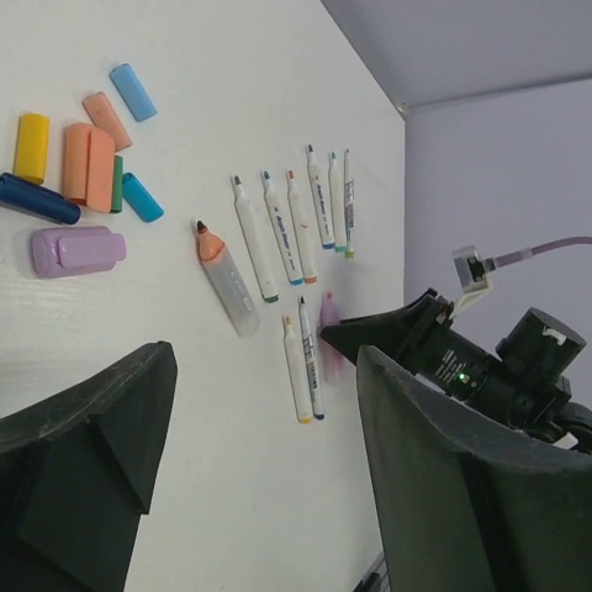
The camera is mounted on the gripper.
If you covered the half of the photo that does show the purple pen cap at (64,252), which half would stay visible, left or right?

right

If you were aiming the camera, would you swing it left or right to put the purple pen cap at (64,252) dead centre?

left

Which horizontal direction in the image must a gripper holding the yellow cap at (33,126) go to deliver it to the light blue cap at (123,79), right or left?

right

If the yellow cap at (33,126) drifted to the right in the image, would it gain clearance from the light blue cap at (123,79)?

no

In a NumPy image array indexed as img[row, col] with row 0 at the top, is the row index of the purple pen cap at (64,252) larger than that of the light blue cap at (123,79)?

yes

